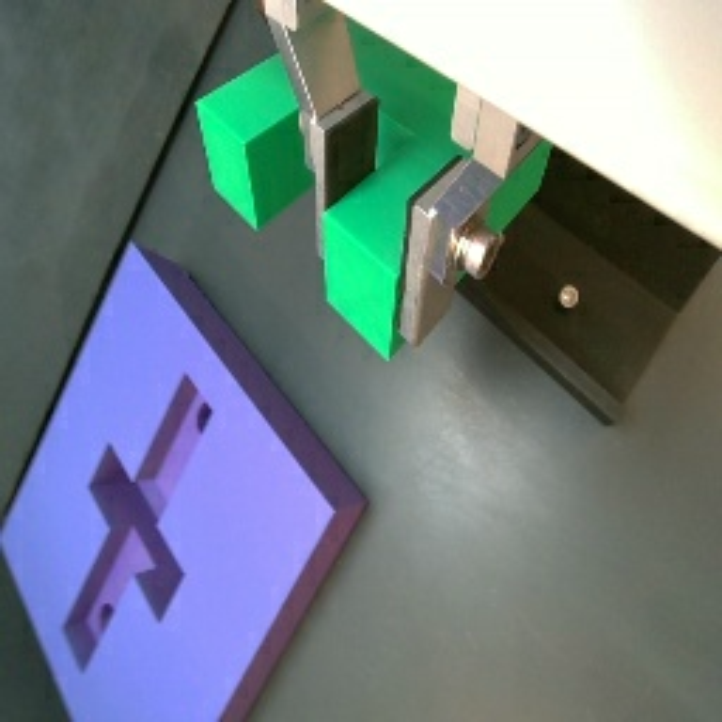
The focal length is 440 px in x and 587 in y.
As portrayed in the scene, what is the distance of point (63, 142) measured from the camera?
38.3 centimetres

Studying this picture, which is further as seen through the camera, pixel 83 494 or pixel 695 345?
pixel 83 494

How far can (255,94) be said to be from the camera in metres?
0.181

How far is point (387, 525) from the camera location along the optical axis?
0.961 feet

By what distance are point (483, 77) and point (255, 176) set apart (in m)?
0.118

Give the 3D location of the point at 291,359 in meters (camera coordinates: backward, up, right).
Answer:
(-0.336, 0.003, -0.046)

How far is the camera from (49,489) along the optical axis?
0.356 m

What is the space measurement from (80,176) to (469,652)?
428 mm

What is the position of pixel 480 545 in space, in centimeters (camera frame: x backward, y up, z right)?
(-26.8, -8.3, 7.8)

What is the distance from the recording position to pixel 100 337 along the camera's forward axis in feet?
1.139

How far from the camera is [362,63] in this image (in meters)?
0.196

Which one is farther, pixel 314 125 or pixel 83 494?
pixel 83 494

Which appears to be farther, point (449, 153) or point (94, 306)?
point (94, 306)

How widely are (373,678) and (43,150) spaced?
419 millimetres

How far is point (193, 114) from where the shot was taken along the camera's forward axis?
0.405 metres

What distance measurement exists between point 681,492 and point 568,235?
120 mm

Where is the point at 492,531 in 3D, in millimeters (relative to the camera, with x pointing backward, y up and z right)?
(-266, -76, 84)

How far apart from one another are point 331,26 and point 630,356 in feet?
0.675

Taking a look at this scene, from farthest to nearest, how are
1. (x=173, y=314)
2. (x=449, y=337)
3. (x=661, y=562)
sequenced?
(x=173, y=314)
(x=449, y=337)
(x=661, y=562)

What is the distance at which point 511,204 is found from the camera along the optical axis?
17.2 centimetres

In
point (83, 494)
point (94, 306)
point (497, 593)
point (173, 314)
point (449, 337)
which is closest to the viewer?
point (497, 593)

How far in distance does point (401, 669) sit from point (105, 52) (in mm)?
434

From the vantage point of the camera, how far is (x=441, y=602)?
274 millimetres
